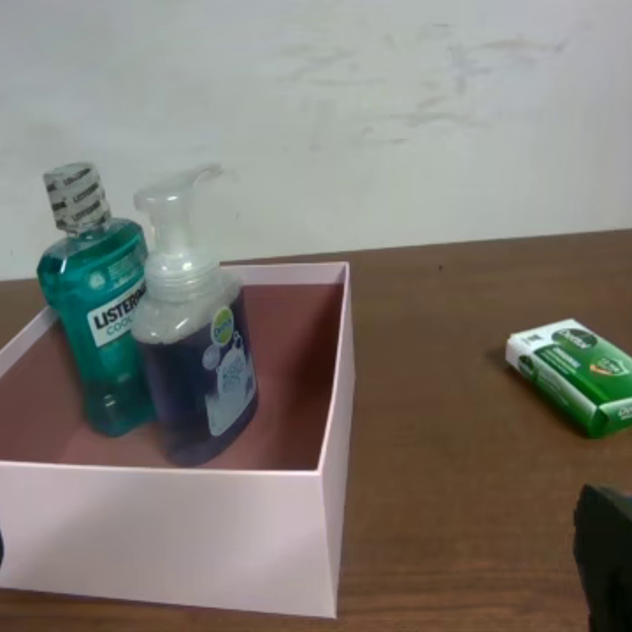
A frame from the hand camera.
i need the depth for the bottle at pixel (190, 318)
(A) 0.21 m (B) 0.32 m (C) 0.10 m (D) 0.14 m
(B) 0.32 m
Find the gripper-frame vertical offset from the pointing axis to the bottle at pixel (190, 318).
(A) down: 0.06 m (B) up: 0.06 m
(A) down: 0.06 m
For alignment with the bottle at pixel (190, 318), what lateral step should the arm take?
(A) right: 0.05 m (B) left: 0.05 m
(B) left: 0.05 m
